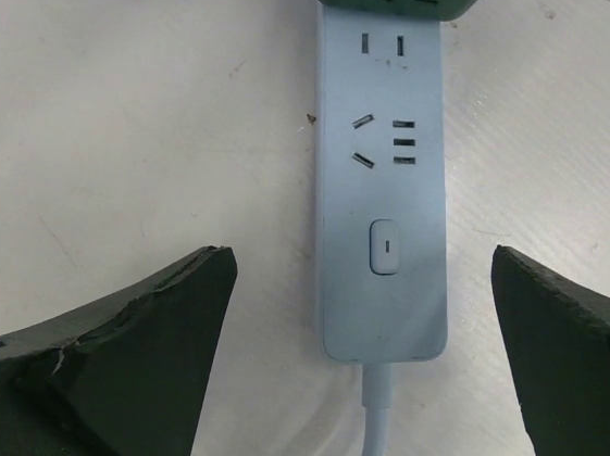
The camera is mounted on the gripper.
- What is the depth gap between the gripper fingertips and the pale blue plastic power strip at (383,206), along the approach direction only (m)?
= 0.018
